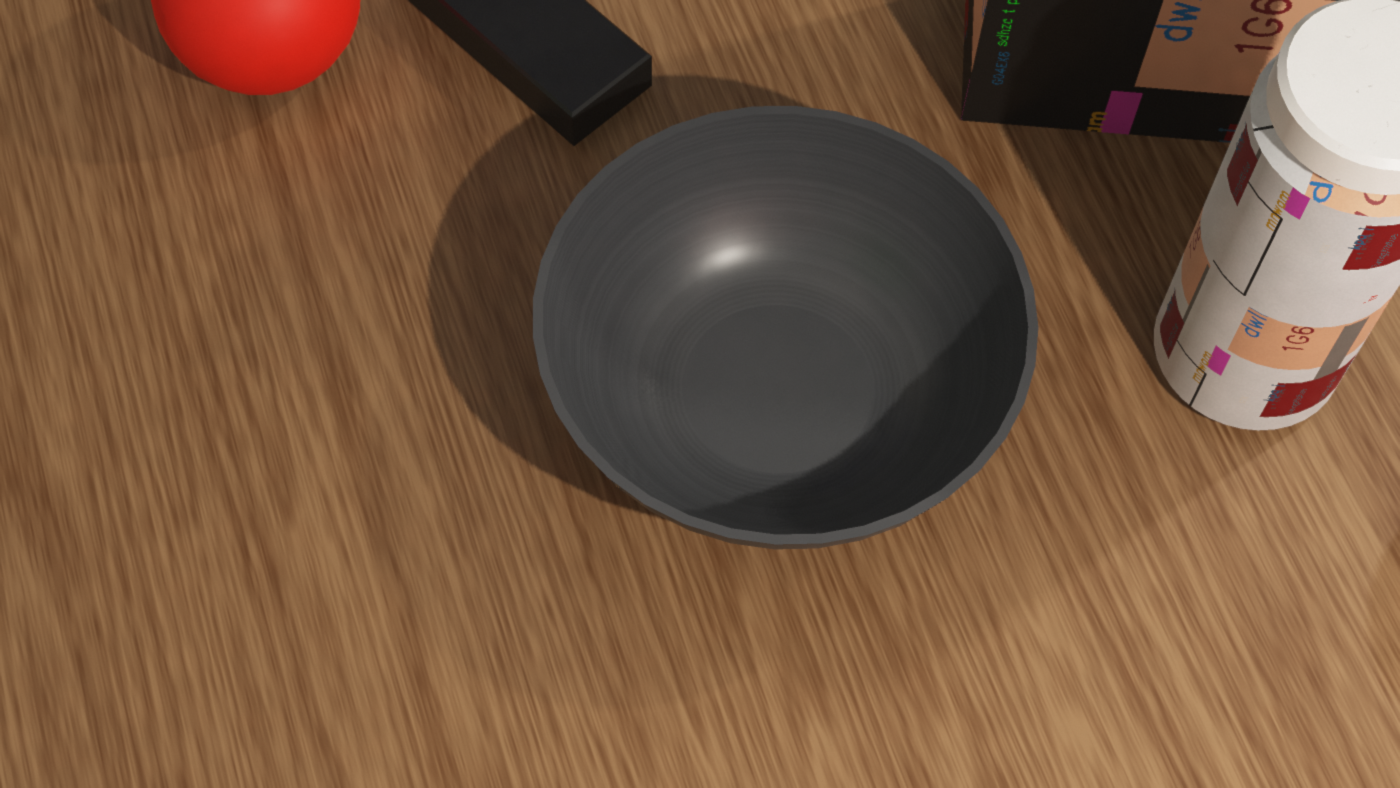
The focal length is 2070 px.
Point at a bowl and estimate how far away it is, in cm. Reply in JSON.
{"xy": [785, 326], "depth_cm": 66.4}
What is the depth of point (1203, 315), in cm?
61.4
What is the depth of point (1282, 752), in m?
0.604
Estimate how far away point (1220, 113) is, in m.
0.690
